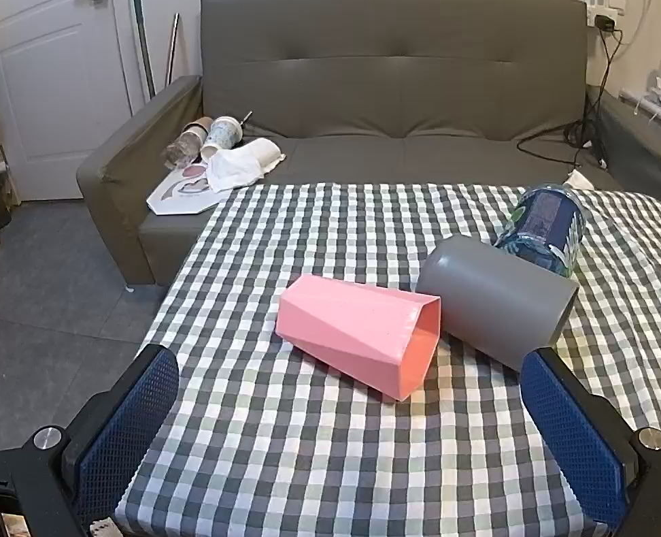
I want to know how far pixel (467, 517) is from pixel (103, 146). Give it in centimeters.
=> They're about 97.2 centimetres apart.
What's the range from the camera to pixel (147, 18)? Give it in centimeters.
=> Roughly 110.0 centimetres.
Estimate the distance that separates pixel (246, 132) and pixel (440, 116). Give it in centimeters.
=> About 55.5 centimetres apart.
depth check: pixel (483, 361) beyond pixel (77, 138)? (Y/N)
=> N.
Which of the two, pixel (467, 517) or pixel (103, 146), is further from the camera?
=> Pixel (103, 146) is farther.
